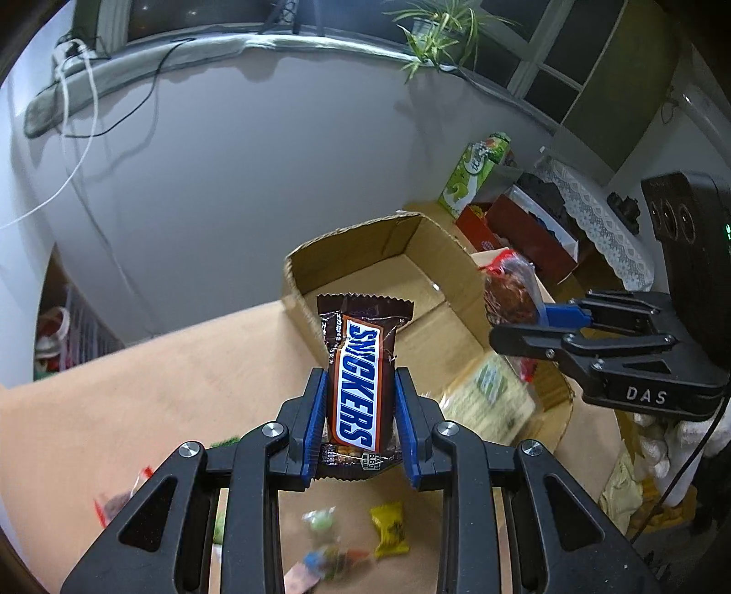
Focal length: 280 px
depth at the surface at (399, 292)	29 centimetres.
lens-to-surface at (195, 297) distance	73 centimetres.
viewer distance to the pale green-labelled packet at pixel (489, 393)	21 centimetres.
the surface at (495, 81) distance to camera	127 centimetres.
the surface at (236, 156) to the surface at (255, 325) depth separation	23 centimetres.
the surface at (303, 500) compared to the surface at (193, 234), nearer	The surface at (303, 500).
